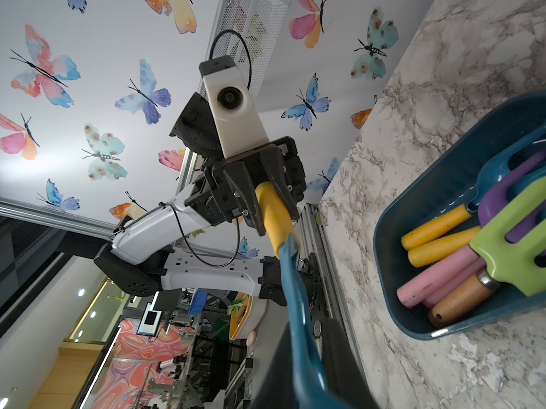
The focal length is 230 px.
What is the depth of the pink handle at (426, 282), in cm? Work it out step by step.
True span ≈ 9.8 cm
Opposite edges: (400, 301), (473, 251)
Span in the image = √((473 - 400)² + (301 - 251)²) = 88 px
Distance from the camera = focal length × true span / span in the image = 230 × 9.8 / 88 = 25.6 cm
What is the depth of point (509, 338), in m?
0.226
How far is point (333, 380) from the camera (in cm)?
6.3
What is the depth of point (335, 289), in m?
0.514
